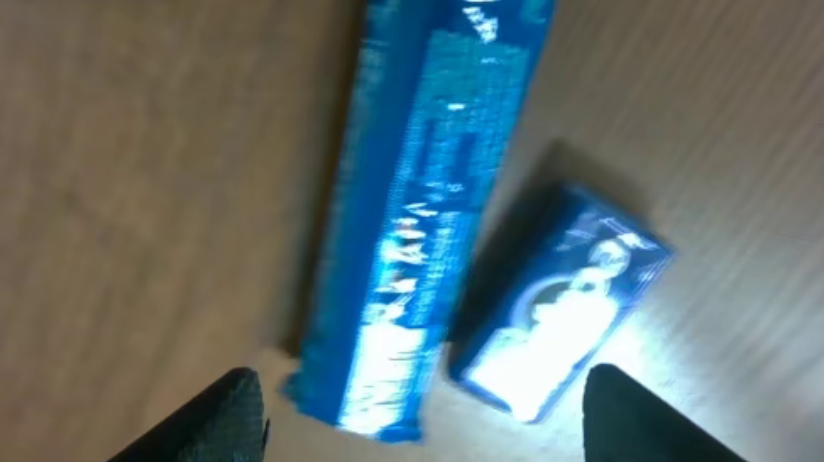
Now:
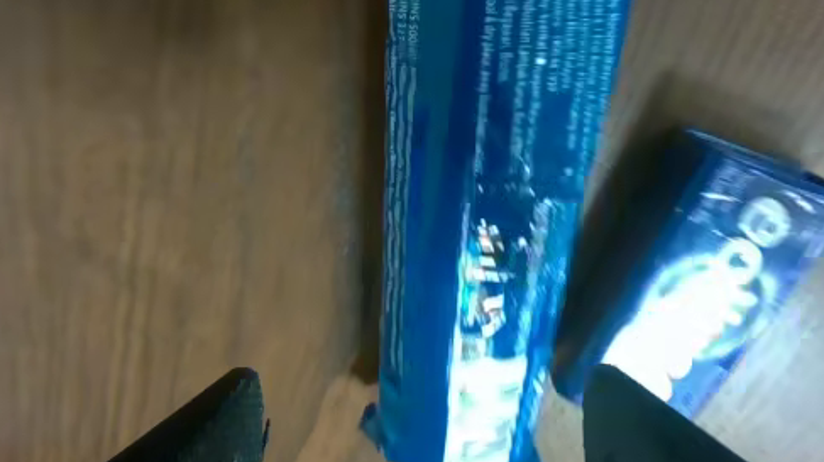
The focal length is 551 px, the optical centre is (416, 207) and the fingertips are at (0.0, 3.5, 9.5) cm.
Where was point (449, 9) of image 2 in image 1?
[403, 63]
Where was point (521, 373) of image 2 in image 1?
[416, 345]
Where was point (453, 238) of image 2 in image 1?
[381, 225]
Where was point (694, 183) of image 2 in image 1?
[562, 222]
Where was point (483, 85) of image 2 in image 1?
[416, 119]
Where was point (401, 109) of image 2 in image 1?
[359, 126]
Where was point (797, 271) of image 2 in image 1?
[631, 300]
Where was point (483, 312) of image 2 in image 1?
[393, 290]
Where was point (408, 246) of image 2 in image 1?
[346, 230]
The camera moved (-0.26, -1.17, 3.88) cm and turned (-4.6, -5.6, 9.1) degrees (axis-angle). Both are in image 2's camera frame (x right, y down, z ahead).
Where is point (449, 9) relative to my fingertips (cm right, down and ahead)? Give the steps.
Match in image 1: (403, 63)
Lens distortion: small, but the point shifts too little to triangulate reliably
Estimated depth ~ 9.6 cm
Right of the camera = (x - centre x) * depth / focal length = (449 - 416) * 9.6 / 551 = 0.6 cm
Down from the camera = (y - centre y) * depth / focal length = (9 - 207) * 9.6 / 551 = -3.4 cm
From the fingertips = (right, down, depth) - fingertips = (0.6, -3.4, 9.6) - (0.0, 3.5, 9.5) = (0.6, -6.9, 0.1) cm
Is that point where the fingertips would close? no
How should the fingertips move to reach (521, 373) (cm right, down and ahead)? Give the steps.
Match in image 1: (416, 345)
Lens distortion: small
Corrected for the turn = (416, 345) rotated by (4.6, 5.6, -9.1) degrees = (488, 294)
Parallax in y = 294 - 373 = -79 px
Pixels from centre = 294 - 207 = 87 px
Depth = (focal length * move down - pixels from centre * move ahead) / parallax = (551 * (-1.17) - 87 * 3.88) / (-79) = (-644.67 - 337.56) / (-79) = -982.23 / (-79) = 12.4 cm
Right of the camera = (x - centre x) * depth / focal length = (521 - 416) * 12.4 / 551 = 2.4 cm
Down from the camera = (y - centre y) * depth / focal length = (373 - 207) * 12.4 / 551 = 3.7 cm
From the fingertips = (right, down, depth) - fingertips = (2.4, 3.7, 12.4) - (0.0, 3.5, 9.5) = (2.4, 0.2, 2.9) cm
Is that point where the fingertips would close? no
